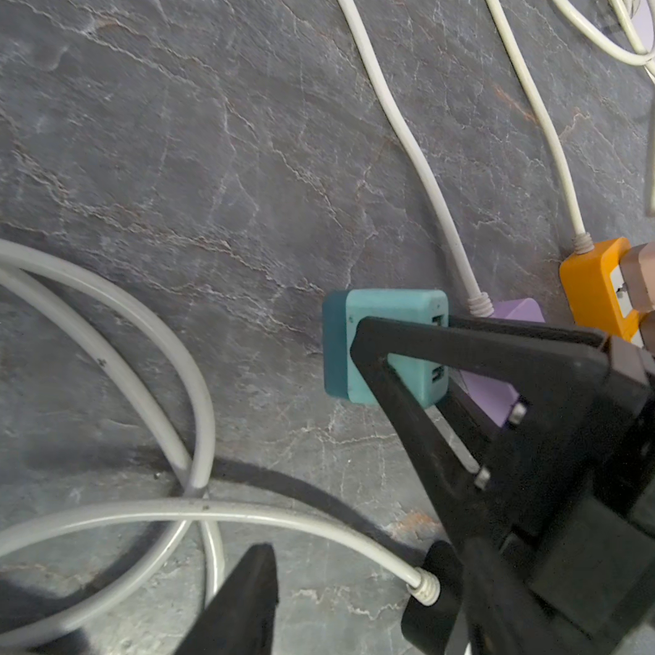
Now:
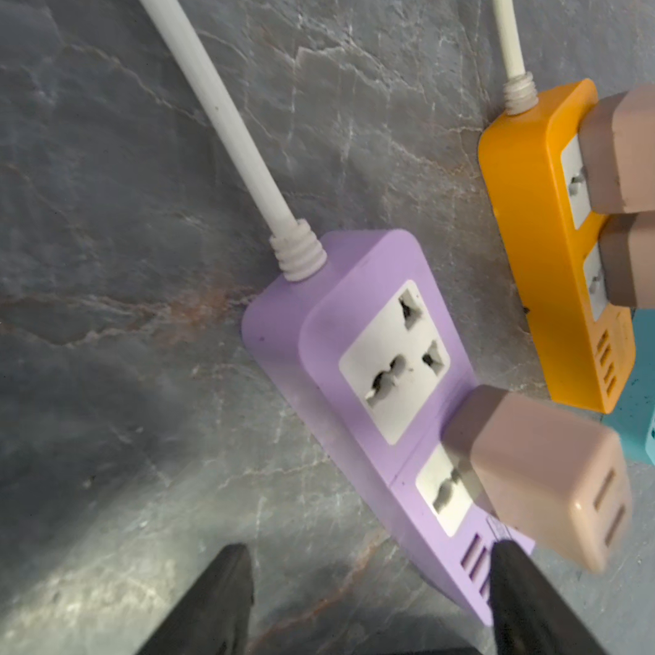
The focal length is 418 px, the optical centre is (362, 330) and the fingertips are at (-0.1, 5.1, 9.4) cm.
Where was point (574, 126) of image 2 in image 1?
[616, 261]
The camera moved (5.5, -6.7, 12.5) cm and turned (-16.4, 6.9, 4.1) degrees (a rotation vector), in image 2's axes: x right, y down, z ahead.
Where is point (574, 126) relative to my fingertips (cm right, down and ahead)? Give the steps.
In image 1: (616, 261)
Lens distortion: small, but non-square pixels can throw off triangulation
Depth ~ 17.0 cm
Right of the camera ~ 8.7 cm
Down from the camera ~ -7.7 cm
From the fingertips = (right, down, depth) - fingertips = (8.7, -7.7, 17.0) - (-0.1, 5.1, 9.4) = (8.8, -12.8, 7.6) cm
Would closing now pinch that exact spot? no
